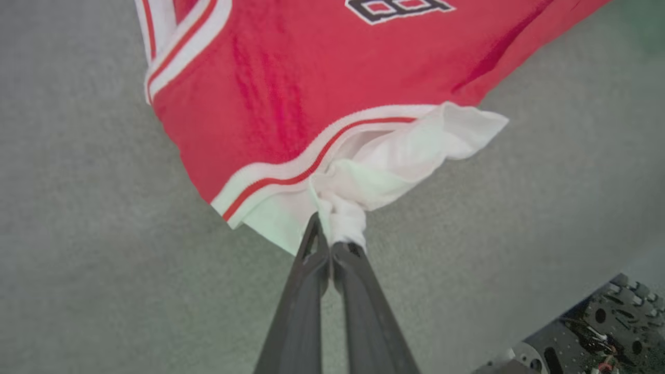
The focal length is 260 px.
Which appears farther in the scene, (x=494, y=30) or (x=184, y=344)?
(x=494, y=30)

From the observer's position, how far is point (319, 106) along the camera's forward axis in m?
0.168

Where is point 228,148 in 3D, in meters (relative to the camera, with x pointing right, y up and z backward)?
(-0.062, 0.018, -0.153)

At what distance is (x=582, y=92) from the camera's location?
0.694ft

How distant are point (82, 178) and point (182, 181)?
6.7 centimetres

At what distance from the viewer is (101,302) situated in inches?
5.87

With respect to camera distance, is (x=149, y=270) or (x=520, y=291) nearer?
(x=149, y=270)

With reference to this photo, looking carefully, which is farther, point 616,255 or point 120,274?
point 616,255

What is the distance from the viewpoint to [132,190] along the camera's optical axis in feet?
0.526

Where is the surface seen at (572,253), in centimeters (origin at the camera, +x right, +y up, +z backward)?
(19.4, -6.0, -19.8)

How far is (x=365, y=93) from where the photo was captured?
0.173 meters

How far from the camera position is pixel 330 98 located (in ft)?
0.556

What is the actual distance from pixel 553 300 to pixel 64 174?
1.196 ft

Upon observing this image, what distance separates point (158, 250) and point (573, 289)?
30.8 centimetres

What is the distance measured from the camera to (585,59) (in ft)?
0.715

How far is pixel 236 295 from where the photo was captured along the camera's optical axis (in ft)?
0.520

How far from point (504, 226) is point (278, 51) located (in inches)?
8.03

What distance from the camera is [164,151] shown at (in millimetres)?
166

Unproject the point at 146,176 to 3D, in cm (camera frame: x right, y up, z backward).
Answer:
(-12.0, 0.1, -16.2)

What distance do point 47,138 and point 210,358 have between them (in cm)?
18.3

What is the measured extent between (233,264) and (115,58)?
0.165m
